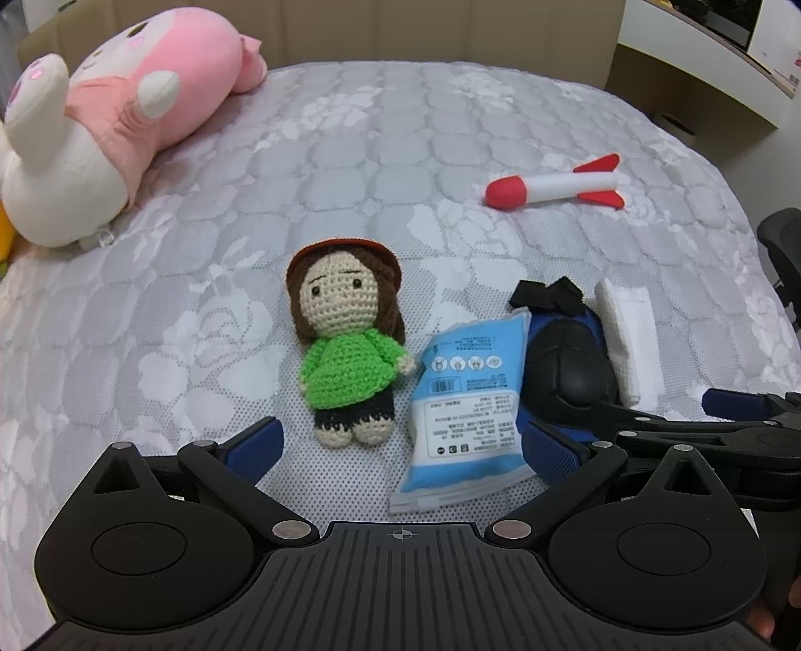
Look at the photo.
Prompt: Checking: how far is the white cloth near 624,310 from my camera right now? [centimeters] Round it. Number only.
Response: 27

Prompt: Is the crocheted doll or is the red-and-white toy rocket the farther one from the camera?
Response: red-and-white toy rocket

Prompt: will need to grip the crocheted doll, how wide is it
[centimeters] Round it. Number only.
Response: 6

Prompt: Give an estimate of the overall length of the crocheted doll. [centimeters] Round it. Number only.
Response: 13

